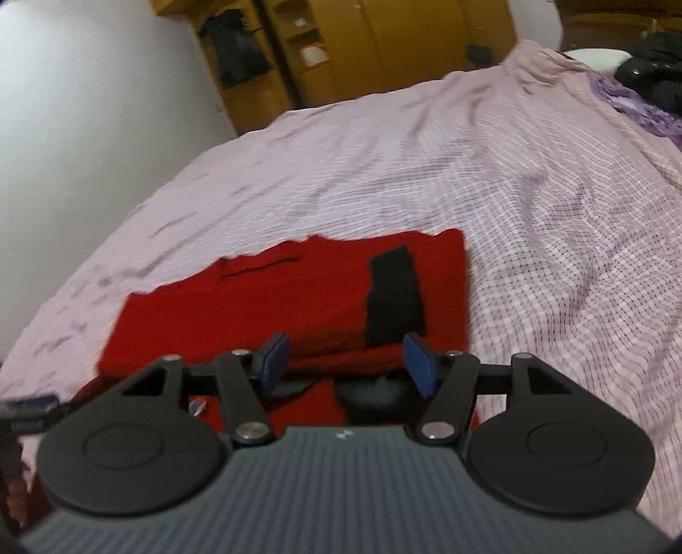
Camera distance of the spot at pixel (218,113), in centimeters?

I'd say 312.8 centimeters.

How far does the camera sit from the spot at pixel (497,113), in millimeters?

It's roughly 572 millimeters from the lens.

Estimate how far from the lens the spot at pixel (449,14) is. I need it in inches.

74.5 inches.

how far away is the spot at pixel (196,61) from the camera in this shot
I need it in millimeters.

The depth is 2696 millimeters.

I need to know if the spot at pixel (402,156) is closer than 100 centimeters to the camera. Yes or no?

yes

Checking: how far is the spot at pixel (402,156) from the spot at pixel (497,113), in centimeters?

~27.4 centimeters

